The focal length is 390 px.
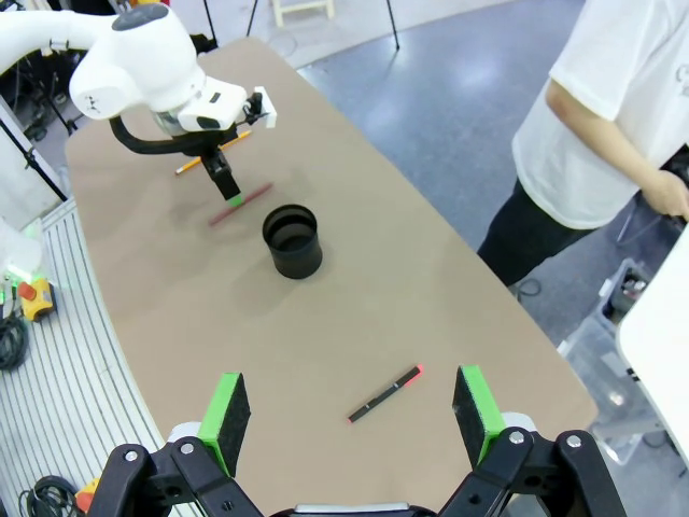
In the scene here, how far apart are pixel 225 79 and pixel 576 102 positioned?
0.779 m

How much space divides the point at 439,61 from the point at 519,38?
84.6cm

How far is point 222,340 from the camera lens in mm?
597

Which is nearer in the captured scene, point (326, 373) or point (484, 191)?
point (326, 373)

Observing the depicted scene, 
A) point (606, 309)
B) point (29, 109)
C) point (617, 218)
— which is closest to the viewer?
point (606, 309)

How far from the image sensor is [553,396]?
1.775 feet

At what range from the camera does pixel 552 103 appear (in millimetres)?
569

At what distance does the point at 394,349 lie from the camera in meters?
0.586

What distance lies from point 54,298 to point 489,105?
2.305 m

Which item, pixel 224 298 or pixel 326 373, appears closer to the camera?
pixel 326 373

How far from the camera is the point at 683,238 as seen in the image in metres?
0.656

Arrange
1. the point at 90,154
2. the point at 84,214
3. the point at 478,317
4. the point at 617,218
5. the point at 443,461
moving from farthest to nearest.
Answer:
the point at 617,218 > the point at 90,154 > the point at 84,214 > the point at 478,317 > the point at 443,461

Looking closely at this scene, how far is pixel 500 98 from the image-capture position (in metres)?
2.118

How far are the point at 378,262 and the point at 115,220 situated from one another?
0.532 meters

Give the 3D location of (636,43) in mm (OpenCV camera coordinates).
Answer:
(426, -328, 385)

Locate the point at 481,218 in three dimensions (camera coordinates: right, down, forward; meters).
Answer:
(0.647, -0.238, 1.763)

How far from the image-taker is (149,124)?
2.652 feet

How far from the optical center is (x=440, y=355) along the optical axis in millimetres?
579

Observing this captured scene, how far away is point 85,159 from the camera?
77.6 cm

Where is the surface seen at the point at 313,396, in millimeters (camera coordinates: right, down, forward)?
(-46, 190, 560)

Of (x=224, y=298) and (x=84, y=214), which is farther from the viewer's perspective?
(x=84, y=214)

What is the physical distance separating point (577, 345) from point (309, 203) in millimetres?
1269

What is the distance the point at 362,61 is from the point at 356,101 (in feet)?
1.317
